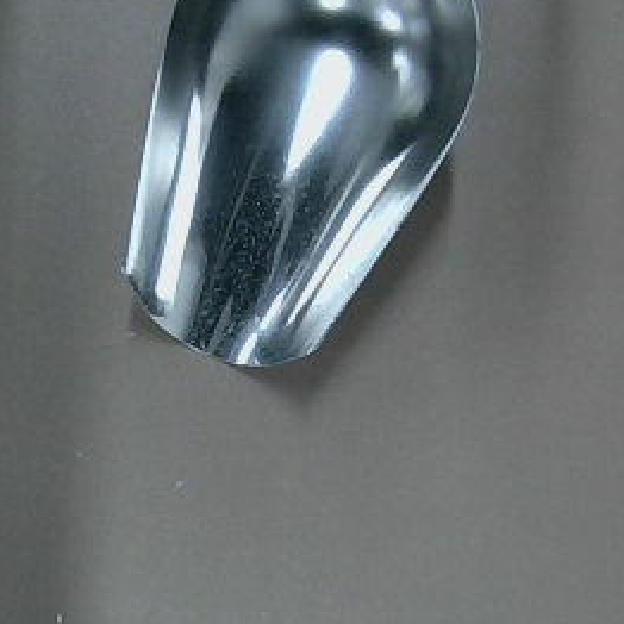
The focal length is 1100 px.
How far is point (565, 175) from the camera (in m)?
0.374
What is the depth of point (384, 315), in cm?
37.4
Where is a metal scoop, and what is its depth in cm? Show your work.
Pixel: (322, 44)
Opposite edges: (156, 86), (442, 157)
Size in the image = √((442 − 156)² + (157 − 86)²) = 295 px
True size ≈ 9.3 cm
Depth = focal length × true size / size in the image = 1100 × 9.3 / 295 = 34.7 cm
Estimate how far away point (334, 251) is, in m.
0.353
